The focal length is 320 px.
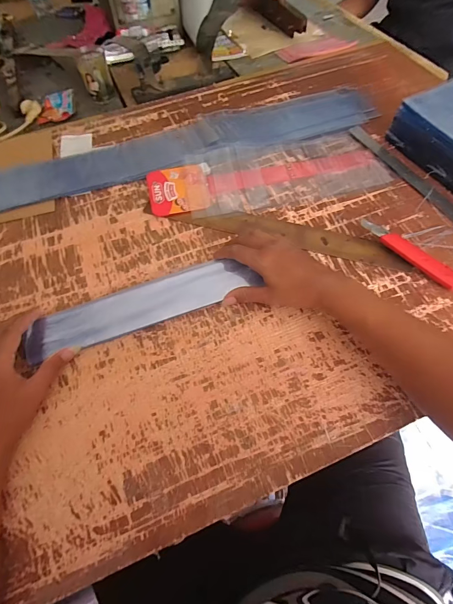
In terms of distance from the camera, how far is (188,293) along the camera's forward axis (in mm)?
464

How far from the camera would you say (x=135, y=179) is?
0.601 meters

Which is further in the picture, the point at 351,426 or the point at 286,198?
the point at 286,198

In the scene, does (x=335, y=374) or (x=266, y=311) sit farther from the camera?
(x=266, y=311)

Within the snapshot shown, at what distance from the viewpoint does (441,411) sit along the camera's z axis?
1.131 ft

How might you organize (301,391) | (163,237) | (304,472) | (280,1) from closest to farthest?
(304,472) → (301,391) → (163,237) → (280,1)

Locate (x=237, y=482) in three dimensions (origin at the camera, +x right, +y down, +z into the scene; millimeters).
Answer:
(12, 204, 365)

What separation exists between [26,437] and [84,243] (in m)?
0.296

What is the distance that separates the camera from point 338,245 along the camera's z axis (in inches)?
20.07

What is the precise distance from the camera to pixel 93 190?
0.588 m

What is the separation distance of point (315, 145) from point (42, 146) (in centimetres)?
54.7

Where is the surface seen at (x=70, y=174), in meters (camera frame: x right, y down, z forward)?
(-0.294, -0.239, 0.608)

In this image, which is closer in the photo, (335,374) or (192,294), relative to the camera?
(335,374)

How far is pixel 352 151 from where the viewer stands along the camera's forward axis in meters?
0.612

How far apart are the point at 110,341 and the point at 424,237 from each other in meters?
0.503

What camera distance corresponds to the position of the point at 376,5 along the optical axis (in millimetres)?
1287

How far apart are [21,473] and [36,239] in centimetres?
35.4

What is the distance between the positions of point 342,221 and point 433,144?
0.208 meters

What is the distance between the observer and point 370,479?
535 mm

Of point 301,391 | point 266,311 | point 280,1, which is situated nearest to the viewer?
point 301,391

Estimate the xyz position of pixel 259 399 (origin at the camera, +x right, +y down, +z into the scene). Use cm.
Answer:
(4.2, 12.1, 40.4)

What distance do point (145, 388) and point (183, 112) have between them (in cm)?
59.5

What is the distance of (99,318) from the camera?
1.457 feet
